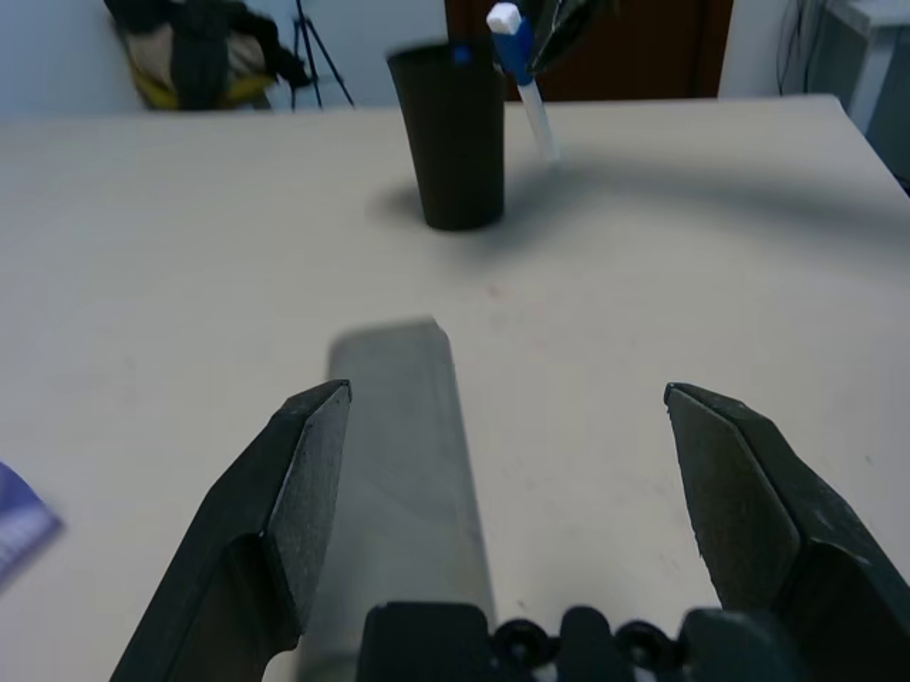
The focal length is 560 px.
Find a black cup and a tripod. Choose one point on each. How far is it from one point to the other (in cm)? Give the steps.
Black cup: pixel (450, 85), depth ≈ 32.9 cm
Tripod: pixel (304, 27), depth ≈ 195.2 cm
Gap in the image plane ≈ 112.7 cm
Depth gap = 195.2 - 32.9 = 162.3 cm
Straight-line distance = sqrt(gap in the image plane^2 + depth gap^2) = sqrt(112.7^2 + 162.3^2) = 197.6 cm
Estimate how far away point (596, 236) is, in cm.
37.3
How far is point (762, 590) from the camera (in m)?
0.081
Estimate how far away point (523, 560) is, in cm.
19.0
